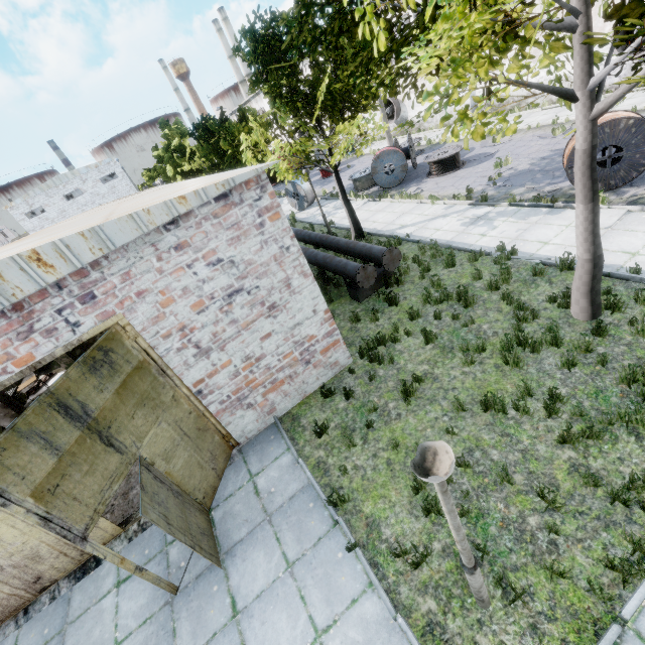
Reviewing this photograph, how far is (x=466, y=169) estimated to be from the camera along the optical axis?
16609mm

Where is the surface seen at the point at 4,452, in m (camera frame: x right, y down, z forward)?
(-3.77, 1.54, 3.83)

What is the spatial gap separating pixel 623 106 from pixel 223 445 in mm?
22299

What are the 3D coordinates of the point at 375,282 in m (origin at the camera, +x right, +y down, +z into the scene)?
(1.74, -1.31, 10.58)

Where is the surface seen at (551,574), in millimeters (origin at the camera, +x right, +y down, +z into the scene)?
(2765, 3044, 3889)

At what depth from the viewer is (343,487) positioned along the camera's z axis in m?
5.91

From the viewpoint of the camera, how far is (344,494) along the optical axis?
5.80 metres

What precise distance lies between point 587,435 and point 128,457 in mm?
7206

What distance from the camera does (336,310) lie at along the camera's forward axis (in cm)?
1076

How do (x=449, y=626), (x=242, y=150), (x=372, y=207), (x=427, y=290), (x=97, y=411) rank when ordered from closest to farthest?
(x=449, y=626) → (x=97, y=411) → (x=427, y=290) → (x=242, y=150) → (x=372, y=207)

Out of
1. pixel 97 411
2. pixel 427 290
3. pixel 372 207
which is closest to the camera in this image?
pixel 97 411

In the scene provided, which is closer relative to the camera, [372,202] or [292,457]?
[292,457]

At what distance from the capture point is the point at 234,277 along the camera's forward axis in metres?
6.25

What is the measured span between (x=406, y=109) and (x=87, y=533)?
34161 millimetres

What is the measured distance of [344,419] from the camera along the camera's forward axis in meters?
7.11

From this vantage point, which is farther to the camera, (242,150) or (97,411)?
(242,150)

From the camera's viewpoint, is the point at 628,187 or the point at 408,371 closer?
the point at 408,371

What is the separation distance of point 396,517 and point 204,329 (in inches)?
187

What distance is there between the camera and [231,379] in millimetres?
6941

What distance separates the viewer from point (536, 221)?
10344 mm

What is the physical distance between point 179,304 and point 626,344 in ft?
27.2

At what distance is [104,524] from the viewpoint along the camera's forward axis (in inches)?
261

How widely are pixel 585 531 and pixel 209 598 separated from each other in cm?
570
